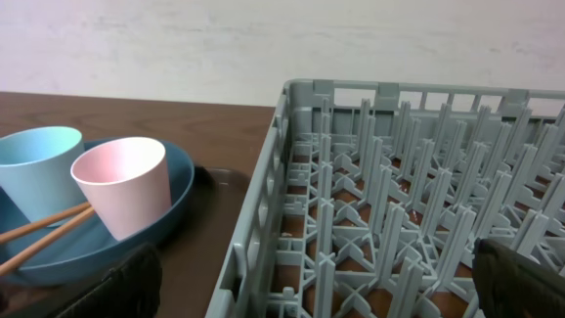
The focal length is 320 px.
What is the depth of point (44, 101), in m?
0.608
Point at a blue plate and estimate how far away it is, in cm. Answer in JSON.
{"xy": [88, 243], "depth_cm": 30.6}
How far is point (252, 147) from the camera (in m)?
0.483
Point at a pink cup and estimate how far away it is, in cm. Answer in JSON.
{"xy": [133, 179], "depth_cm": 25.7}
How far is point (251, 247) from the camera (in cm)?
21.3
